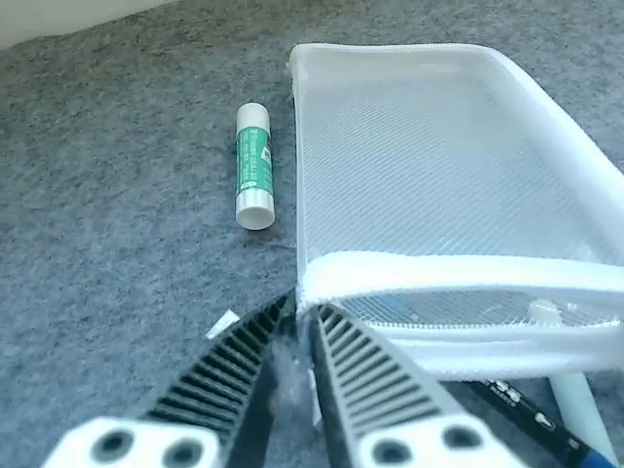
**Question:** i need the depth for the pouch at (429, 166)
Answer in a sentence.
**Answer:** Along the camera's viewing axis, the pouch at (429, 166) is 24.4 centimetres out.

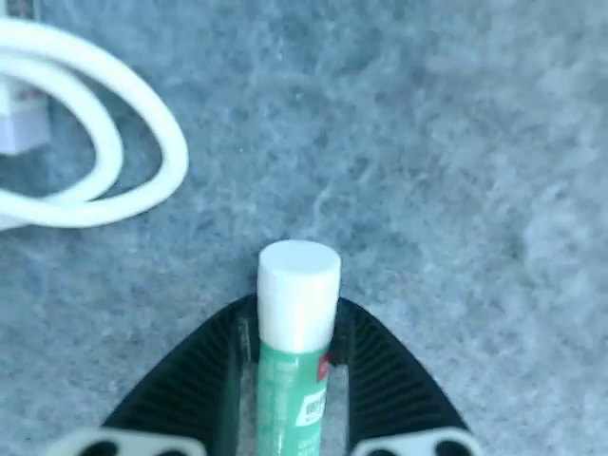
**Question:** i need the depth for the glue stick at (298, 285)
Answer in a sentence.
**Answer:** Along the camera's viewing axis, the glue stick at (298, 285) is 10.7 centimetres out.

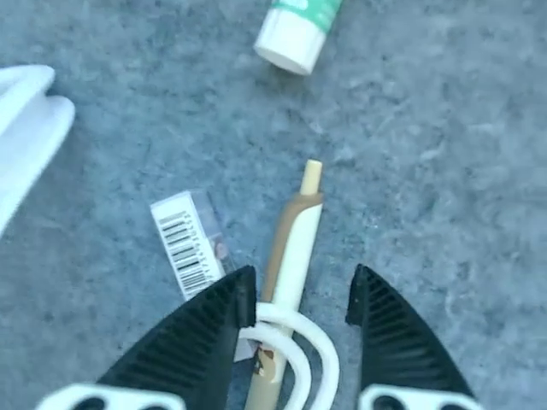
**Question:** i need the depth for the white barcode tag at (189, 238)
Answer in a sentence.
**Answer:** Along the camera's viewing axis, the white barcode tag at (189, 238) is 13.1 centimetres out.

